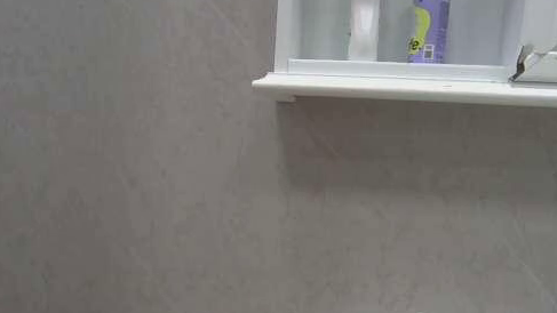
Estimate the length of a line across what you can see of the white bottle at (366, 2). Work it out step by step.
Real span ≈ 3.4 cm
Edges: (353, 2), (380, 3)
Span in pixels = √((380 − 353)² + (3 − 2)²) = 27 px
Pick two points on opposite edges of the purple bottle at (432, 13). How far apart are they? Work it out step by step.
Real span ≈ 4.0 cm
Edges: (416, 12), (449, 15)
Span in pixels = √((449 − 416)² + (15 − 12)²) = 33 px
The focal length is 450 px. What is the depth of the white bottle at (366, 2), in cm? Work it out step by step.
Distance from the camera = focal length × real span / span in pixels = 450 × 3.4 / 27 = 56.7 cm
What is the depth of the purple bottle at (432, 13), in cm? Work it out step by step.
Distance from the camera = focal length × real span / span in pixels = 450 × 4.0 / 33 = 54.5 cm
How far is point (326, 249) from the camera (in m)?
0.670
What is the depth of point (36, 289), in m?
0.769
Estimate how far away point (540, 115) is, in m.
0.587
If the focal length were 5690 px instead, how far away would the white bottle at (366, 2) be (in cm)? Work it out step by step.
Distance from the camera = focal length × real span / span in pixels = 5690 × 3.4 / 27 = 716.5 cm
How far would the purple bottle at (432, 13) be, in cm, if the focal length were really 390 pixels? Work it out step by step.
Distance from the camera = focal length × real span / span in pixels = 390 × 4.0 / 33 = 47.3 cm
